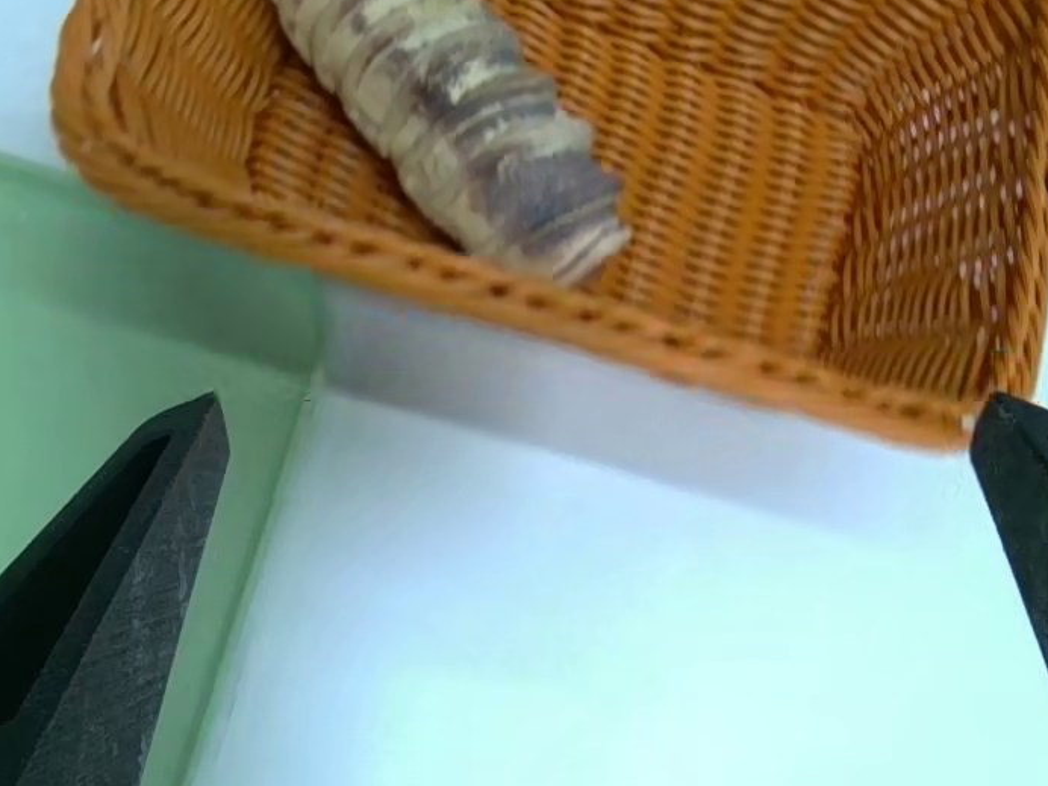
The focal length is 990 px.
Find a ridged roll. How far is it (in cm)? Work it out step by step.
Position in the image: (459, 100)
Opposite edges: (371, 148), (514, 36)
Apparent size = √((514 - 371)² + (148 - 36)²) = 182 px
True size ≈ 6.0 cm
Distance from the camera = focal length · true size / apparent size = 990 · 6.0 / 182 = 32.6 cm
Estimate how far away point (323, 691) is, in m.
0.321
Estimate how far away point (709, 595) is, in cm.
35.4
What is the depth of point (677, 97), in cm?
38.2
